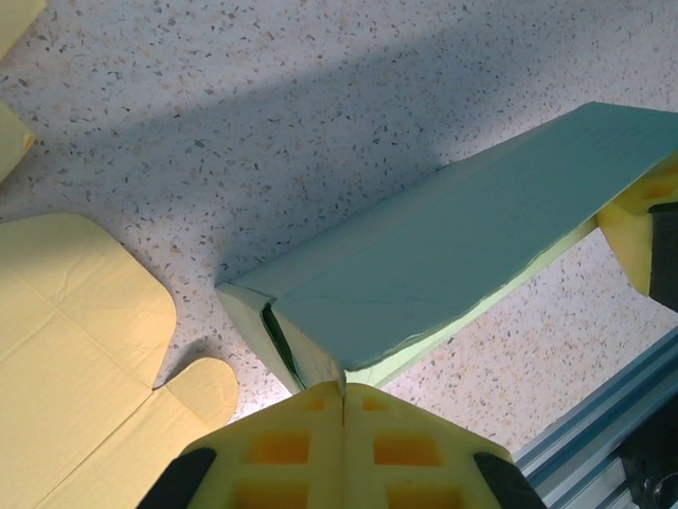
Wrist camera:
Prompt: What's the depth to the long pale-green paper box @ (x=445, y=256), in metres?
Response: That's 0.115 m.

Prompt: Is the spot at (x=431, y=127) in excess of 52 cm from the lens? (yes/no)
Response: No.

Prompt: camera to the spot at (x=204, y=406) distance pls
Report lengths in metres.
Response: I'd say 0.197 m.

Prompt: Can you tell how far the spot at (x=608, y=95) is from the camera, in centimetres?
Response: Around 31.3 cm.

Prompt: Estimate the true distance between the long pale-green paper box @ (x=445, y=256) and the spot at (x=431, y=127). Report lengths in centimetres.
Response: The distance is about 15.9 cm.

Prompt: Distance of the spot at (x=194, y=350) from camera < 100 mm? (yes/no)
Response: No.

